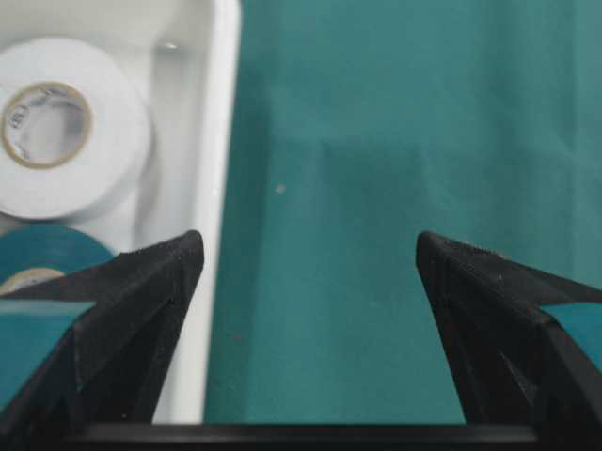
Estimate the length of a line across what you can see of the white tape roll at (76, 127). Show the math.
Physical span ≈ 7.2 cm
Opposite edges: (75, 40), (75, 212)
Apparent span = 212 - 40 = 172 px
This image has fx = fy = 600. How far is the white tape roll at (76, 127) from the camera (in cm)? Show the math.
Distance from the camera = focal length · physical span / apparent span = 600 · 7.2 / 172 = 25.1 cm
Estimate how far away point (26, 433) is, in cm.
8.6
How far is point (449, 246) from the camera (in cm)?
14.4
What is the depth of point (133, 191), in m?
0.254
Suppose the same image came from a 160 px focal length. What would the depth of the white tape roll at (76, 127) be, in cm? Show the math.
Distance from the camera = focal length · physical span / apparent span = 160 · 7.2 / 172 = 6.7 cm
